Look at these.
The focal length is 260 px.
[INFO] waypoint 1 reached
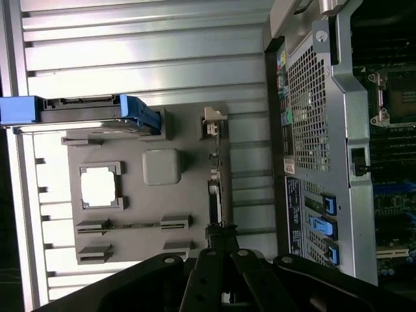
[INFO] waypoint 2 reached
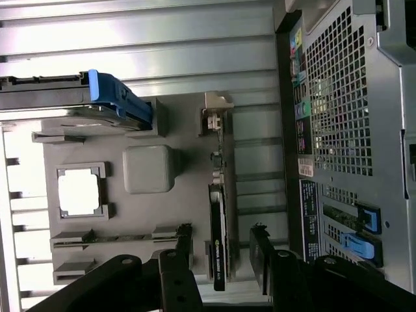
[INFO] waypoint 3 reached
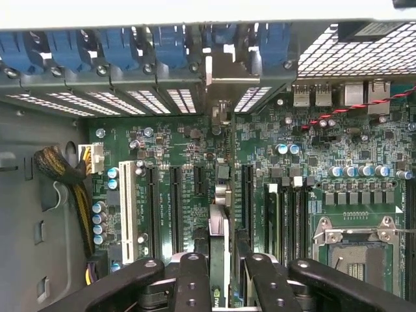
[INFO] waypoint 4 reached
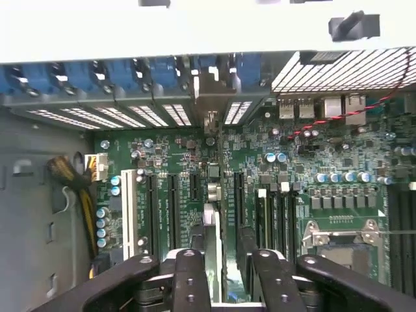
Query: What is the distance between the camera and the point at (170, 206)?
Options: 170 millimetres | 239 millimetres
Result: 239 millimetres
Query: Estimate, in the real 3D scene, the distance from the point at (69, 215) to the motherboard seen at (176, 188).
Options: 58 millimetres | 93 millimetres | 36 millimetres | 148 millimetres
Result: 93 millimetres
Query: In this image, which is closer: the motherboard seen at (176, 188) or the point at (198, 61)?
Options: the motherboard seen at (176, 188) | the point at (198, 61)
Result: the point at (198, 61)
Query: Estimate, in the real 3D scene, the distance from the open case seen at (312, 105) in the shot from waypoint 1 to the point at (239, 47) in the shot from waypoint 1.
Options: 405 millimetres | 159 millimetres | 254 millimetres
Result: 159 millimetres
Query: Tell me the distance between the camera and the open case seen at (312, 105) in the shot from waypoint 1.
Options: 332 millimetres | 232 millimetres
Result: 232 millimetres
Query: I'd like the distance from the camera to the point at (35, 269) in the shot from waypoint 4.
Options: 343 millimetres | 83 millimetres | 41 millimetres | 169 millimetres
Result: 169 millimetres
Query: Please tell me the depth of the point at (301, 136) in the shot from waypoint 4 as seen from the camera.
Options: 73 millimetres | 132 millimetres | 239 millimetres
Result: 239 millimetres
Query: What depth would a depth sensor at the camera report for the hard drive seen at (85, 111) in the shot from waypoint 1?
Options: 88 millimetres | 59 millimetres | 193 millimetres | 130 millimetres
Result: 193 millimetres
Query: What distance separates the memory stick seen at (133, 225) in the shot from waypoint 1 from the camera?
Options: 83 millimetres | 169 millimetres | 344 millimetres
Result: 344 millimetres
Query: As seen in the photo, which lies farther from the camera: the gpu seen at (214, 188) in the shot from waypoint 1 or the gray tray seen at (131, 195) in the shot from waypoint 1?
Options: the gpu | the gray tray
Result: the gray tray
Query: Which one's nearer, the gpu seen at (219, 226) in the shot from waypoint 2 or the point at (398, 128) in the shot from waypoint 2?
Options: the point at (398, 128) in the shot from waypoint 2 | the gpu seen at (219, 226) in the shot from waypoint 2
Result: the point at (398, 128) in the shot from waypoint 2
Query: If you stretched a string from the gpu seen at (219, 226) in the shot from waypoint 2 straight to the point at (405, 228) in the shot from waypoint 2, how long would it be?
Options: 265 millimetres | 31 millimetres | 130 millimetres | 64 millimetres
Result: 130 millimetres
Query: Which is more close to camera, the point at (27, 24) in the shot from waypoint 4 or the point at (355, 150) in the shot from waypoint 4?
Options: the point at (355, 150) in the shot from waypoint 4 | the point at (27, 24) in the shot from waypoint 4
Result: the point at (27, 24) in the shot from waypoint 4
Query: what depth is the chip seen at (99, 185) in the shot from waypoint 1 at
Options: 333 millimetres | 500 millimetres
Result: 333 millimetres
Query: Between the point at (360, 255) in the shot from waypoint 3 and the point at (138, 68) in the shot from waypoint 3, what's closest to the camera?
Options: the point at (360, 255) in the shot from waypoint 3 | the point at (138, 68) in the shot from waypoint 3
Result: the point at (138, 68) in the shot from waypoint 3
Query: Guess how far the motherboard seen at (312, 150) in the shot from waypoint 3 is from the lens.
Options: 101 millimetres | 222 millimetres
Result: 222 millimetres
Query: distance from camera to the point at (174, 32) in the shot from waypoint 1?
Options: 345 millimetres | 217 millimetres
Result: 345 millimetres
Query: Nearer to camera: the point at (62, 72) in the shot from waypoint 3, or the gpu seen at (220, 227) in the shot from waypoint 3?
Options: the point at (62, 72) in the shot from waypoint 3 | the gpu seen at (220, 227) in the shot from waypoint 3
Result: the point at (62, 72) in the shot from waypoint 3
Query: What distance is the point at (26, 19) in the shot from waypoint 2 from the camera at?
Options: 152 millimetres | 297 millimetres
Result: 297 millimetres
